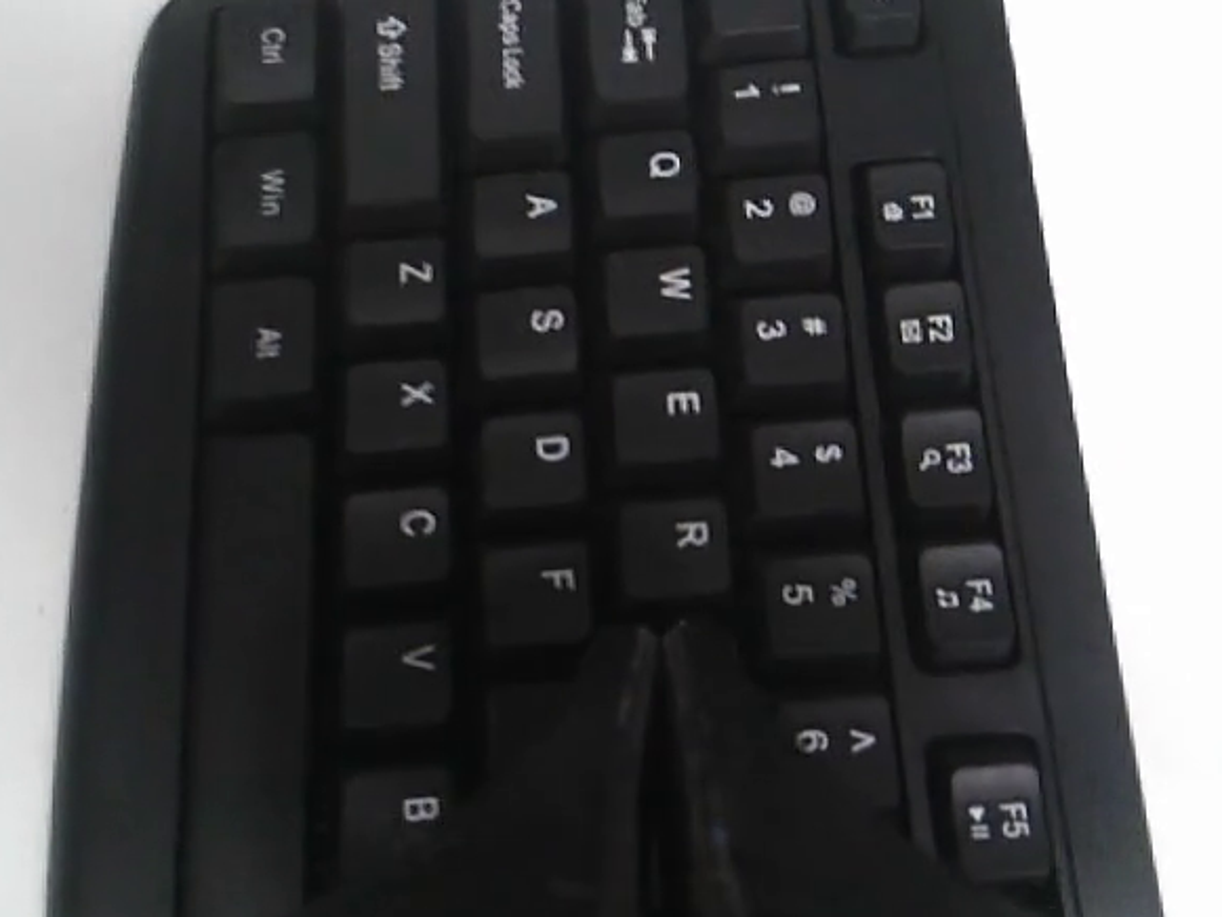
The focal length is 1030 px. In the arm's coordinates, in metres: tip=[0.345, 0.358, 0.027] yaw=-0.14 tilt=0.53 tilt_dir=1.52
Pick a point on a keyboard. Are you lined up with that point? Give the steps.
Keyboard: pixel (268, 632)
Going straight down, the gripper lands at: (658, 744)
Gap right in the image ≈ -0.052 m
Gap up in the image ≈ 0.014 m
Image right, in the arm's axes = (cos(yaw), sin(yaw)) = (cos(-0.14), sin(-0.14)) = (0.990, -0.140)
Image up, in the arm's axes = (-sin(yaw), cos(yaw)) = (0.140, 0.990)
Move = gap right × image right + gap up × image up = -0.052 × (0.990, -0.140) + 0.014 × (0.140, 0.990) = (-0.050, 0.021) m
Target = tip + move = (0.345, 0.358) + (-0.050, 0.021) = (0.295, 0.379) m
Length of the move = √((-0.050)² + 0.021²) = 0.054 m
Lined up (within 0.02 m)? 0.054 ≥ 0.02, so no
